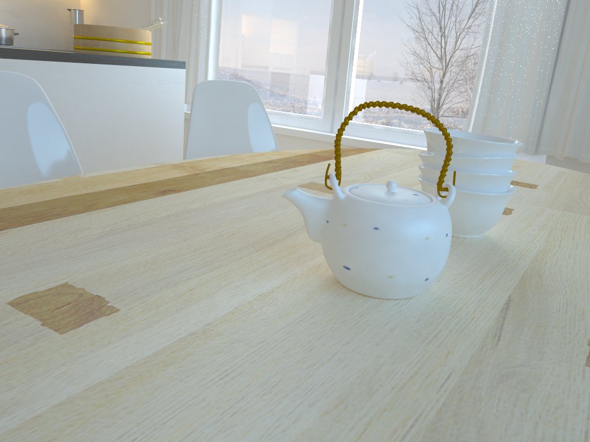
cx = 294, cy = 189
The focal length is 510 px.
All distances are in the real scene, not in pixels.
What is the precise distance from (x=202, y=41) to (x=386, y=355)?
370 cm

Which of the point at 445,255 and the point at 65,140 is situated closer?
the point at 445,255

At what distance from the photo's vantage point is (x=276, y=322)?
0.49 meters

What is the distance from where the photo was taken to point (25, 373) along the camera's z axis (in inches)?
15.1

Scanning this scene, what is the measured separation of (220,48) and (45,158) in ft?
9.28

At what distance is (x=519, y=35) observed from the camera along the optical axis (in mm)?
2645

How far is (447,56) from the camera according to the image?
305 centimetres

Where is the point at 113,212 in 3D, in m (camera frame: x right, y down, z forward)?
(-0.28, 0.04, 0.78)

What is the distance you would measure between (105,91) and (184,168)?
1396 mm

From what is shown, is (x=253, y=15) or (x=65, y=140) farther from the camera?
(x=253, y=15)

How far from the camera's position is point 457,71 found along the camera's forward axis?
119 inches

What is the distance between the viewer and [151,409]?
35 cm

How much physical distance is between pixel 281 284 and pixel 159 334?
16 centimetres

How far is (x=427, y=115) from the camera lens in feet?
1.83

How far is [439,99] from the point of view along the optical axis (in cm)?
312

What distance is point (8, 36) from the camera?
13.0 ft

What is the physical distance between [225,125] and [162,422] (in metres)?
1.59

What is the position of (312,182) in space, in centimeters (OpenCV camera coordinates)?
(4, -1, 110)

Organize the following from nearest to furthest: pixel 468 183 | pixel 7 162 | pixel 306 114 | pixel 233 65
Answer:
pixel 468 183 < pixel 7 162 < pixel 306 114 < pixel 233 65

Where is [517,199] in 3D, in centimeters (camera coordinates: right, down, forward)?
(48, 2, 110)

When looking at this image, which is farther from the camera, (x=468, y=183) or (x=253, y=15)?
(x=253, y=15)

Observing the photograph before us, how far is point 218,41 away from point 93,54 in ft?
5.59

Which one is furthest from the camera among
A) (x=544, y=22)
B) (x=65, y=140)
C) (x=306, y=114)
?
(x=306, y=114)
